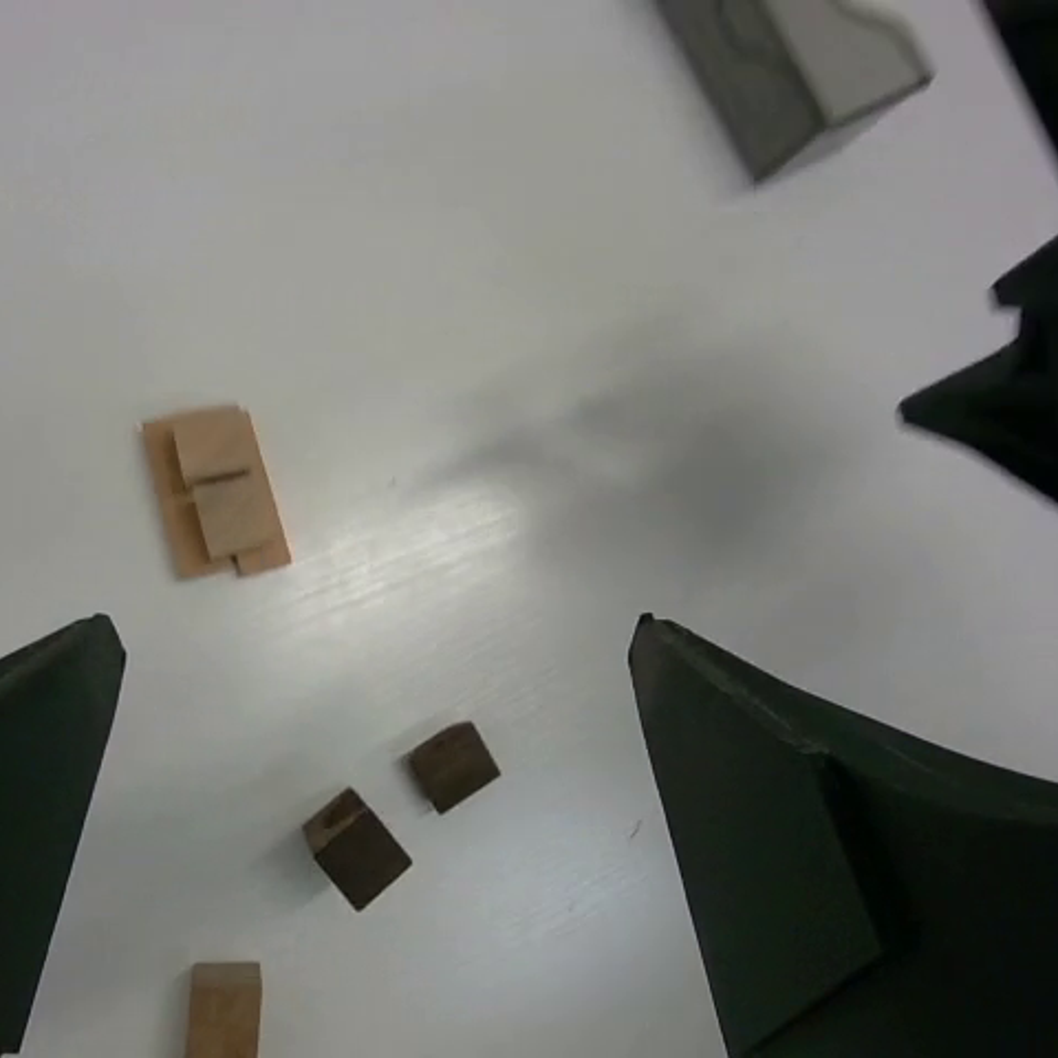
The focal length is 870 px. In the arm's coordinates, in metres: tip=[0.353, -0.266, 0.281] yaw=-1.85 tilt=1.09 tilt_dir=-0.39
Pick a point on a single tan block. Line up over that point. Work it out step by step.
Single tan block: at (223, 1015)
Going straight down, the gripper lands at: (274, 683)
Offset right in the picture ≈ -0.019 m
Offset up in the picture ≈ -0.140 m
Picture right, in the arm's axes = (cos(yaw), sin(yaw)) = (cos(-1.85), sin(-1.85)) = (-0.276, -0.961)
Picture up, in the arm's axes = (-sin(yaw), cos(yaw)) = (0.961, -0.276)
Move = offset right × picture right + offset up × picture up = -0.019 × (-0.276, -0.961) + (-0.140) × (0.961, -0.276) = (-0.129, 0.057) m
New position = tip + move = (0.353, -0.266) + (-0.129, 0.057) = (0.224, -0.209) m
Distance to move = √((-0.129)² + 0.057²) = 0.141 m
Lined up before the move (within 0.02 m)? 0.141 ≥ 0.02, so no
